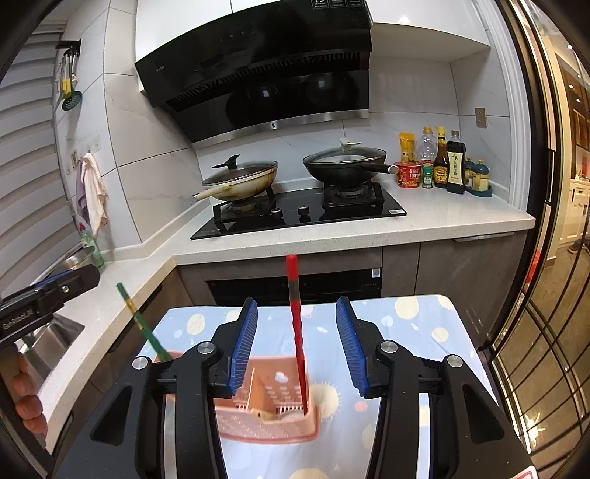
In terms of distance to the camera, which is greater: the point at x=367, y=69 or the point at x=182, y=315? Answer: the point at x=367, y=69
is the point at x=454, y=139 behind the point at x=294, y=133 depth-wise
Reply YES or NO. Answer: NO
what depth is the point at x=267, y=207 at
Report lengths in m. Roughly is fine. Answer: 0.91 m
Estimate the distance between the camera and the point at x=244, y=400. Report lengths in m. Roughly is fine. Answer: 0.26 m
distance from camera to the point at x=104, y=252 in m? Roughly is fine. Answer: 0.75 m
